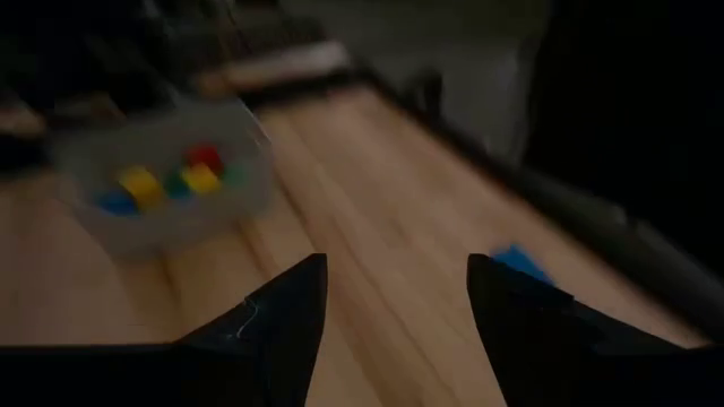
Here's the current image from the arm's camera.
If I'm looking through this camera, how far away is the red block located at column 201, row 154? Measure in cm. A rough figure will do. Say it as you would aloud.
Forty-five centimetres

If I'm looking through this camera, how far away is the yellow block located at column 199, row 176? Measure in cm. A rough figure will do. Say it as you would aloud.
Forty-one centimetres

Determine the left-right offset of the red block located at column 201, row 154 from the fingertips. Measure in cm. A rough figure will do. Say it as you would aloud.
Twenty-one centimetres left

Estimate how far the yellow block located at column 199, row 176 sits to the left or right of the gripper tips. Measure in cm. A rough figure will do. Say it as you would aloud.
Twenty centimetres left

